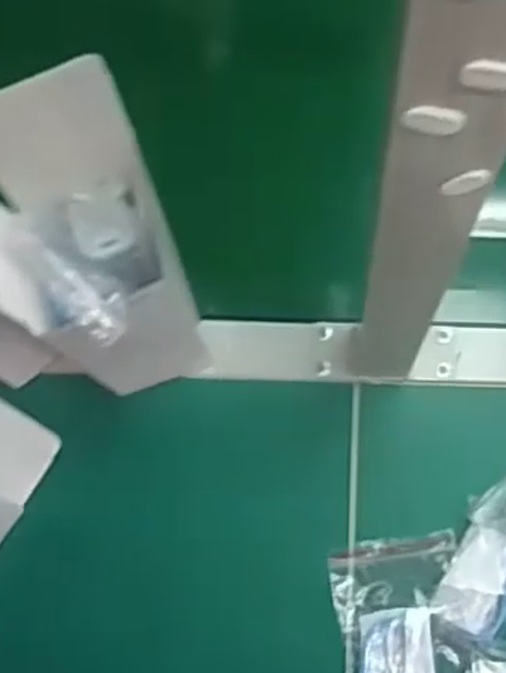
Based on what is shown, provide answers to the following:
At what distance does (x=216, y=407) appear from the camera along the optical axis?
681 millimetres

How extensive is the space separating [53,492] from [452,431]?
307 mm

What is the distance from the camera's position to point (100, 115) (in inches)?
16.82

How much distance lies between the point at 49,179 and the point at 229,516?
1.097ft

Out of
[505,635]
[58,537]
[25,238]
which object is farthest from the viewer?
[58,537]

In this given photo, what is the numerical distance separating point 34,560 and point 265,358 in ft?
0.749

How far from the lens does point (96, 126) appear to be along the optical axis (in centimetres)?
43.1

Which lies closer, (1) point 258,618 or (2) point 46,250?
(2) point 46,250

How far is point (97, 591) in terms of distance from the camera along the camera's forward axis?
0.645 m

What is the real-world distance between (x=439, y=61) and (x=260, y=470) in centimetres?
49.7

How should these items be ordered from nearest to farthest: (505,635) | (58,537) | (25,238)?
(25,238), (505,635), (58,537)

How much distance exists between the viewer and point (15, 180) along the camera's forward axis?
442 millimetres

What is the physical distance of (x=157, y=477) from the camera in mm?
671

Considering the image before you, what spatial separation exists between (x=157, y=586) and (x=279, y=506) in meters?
0.117

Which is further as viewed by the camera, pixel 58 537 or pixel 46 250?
pixel 58 537

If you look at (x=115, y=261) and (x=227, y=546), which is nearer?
(x=115, y=261)

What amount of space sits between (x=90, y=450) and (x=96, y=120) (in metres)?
0.293

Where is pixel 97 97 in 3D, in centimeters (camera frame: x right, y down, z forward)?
(-7.0, -10.8, 42.1)

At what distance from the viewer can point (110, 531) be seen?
25.80 inches

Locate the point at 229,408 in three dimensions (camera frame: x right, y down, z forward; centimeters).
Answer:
(-1.9, 5.9, 68.3)

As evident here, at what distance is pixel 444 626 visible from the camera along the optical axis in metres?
0.545

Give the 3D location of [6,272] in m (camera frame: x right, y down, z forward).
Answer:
(-0.121, -0.030, 0.441)

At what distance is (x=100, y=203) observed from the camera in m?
0.462
